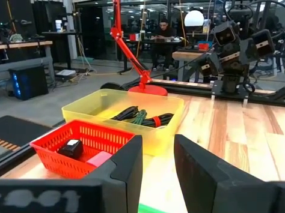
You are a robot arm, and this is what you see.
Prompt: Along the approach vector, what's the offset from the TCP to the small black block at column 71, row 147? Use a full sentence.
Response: Depth-wise, along the approach, the small black block at column 71, row 147 lies in front of the fingers by 21.5 cm.

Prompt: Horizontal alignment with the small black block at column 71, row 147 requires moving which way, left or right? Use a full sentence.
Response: For alignment with the small black block at column 71, row 147, the direction of travel is left.

